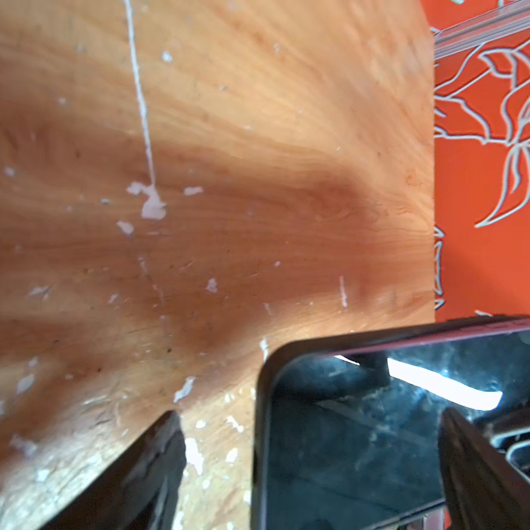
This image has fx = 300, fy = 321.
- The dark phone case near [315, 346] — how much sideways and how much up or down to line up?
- right: 4 millimeters, up: 21 millimeters
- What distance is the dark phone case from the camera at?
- 94 millimeters
